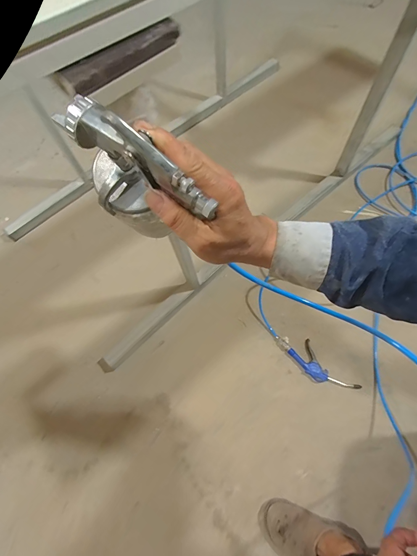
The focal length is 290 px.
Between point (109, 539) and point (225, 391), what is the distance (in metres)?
0.544

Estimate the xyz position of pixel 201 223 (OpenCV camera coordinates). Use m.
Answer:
(-0.006, -0.047, 0.252)

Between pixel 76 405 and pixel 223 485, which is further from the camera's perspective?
pixel 76 405

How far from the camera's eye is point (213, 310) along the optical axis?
1059mm

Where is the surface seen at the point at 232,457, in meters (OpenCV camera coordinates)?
(0.073, 0.550, 0.891)

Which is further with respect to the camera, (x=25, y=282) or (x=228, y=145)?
(x=228, y=145)

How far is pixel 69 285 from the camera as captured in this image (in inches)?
45.73

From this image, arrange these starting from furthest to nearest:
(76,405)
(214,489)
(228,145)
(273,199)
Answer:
(228,145)
(273,199)
(76,405)
(214,489)

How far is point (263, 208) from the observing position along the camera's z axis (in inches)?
54.79

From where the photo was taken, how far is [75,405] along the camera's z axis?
3.152 feet

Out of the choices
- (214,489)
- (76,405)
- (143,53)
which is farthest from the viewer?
(76,405)

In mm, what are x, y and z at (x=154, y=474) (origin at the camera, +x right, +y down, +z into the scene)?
(-166, 605, 894)

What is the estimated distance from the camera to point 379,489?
0.824 metres

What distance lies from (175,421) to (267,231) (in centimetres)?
83.3

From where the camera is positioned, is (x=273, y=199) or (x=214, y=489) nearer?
(x=214, y=489)

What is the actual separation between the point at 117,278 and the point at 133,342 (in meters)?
0.277

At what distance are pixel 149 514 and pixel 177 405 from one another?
310 millimetres

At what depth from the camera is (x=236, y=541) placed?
794mm

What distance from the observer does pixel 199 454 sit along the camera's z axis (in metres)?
0.891

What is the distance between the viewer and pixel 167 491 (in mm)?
882

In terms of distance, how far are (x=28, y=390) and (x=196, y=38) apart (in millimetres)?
1886

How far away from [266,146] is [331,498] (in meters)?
1.491

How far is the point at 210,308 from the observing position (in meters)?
1.059
